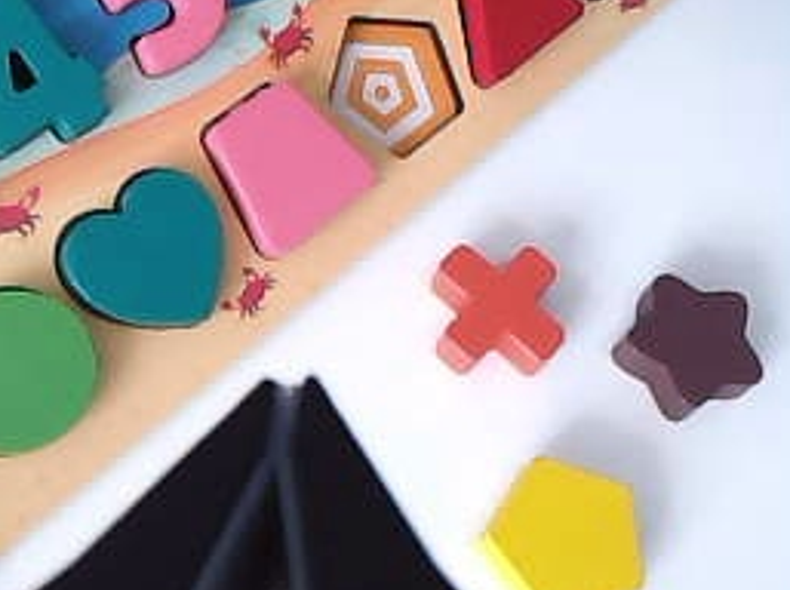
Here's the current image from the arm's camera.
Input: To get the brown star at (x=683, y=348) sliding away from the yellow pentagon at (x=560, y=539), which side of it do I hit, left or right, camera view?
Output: left
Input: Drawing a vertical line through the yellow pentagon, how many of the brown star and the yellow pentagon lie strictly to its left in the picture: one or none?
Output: none
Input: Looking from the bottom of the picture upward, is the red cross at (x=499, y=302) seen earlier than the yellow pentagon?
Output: no
